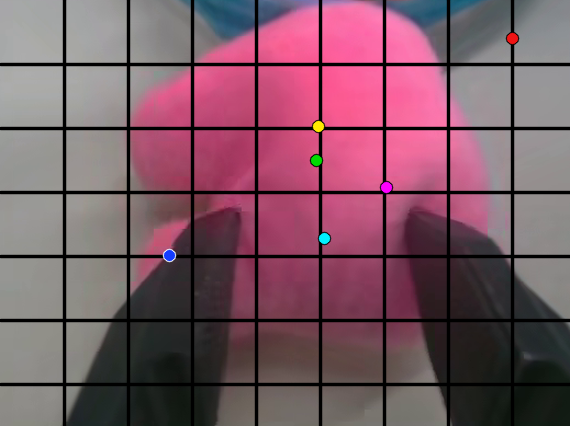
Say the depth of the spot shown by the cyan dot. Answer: roughly 8.9 centimetres
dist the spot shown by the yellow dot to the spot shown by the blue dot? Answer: roughly 4.0 centimetres
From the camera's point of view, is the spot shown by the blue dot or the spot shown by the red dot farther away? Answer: the spot shown by the red dot
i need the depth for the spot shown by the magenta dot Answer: roughly 8.7 centimetres
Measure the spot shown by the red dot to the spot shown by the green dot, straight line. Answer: roughly 13.1 centimetres
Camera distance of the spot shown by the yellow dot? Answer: roughly 9.0 centimetres
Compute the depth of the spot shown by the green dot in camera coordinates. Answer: roughly 8.9 centimetres
